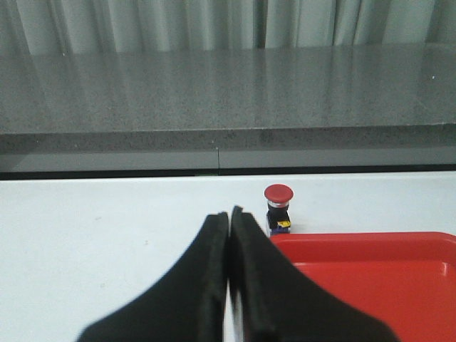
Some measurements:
Splitting the photo down the middle, which half would be wrong to throw away if the part of the red tray @ x=395, y=276 is needed, left or right?
[A] right
[B] left
[A] right
Suppose a grasp at the current spot misses the red button @ x=276, y=192. Seen from the camera, which side of the red button @ x=276, y=192 did the empty grasp land on, left or right?
[A] left
[B] right
[A] left
With col = int(2 * x / width), which index would the red tray @ x=395, y=276 get, column 1 or column 0?
[A] column 1
[B] column 0
[A] column 1
